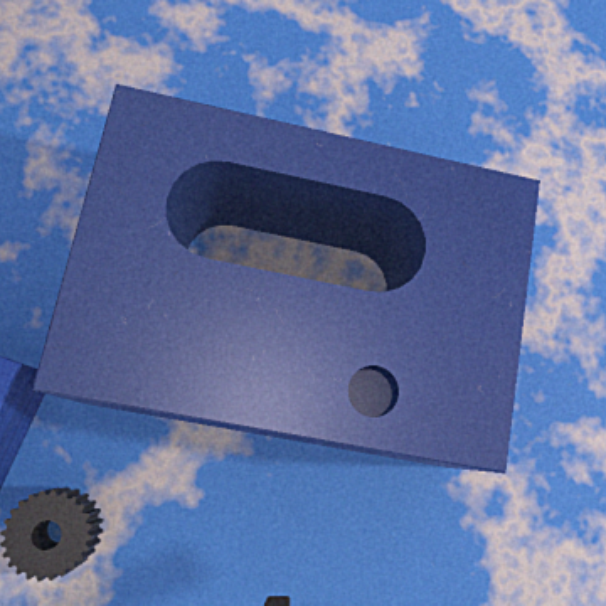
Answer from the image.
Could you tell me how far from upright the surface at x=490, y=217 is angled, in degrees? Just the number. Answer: 90
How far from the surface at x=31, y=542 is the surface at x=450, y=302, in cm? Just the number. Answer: 13
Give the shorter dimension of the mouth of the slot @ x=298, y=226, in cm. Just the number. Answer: 3
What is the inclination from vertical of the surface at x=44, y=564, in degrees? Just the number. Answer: 90
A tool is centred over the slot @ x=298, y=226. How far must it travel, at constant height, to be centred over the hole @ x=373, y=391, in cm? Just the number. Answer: 5
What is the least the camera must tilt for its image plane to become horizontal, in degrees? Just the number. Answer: 12
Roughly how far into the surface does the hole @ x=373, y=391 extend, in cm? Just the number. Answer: 1
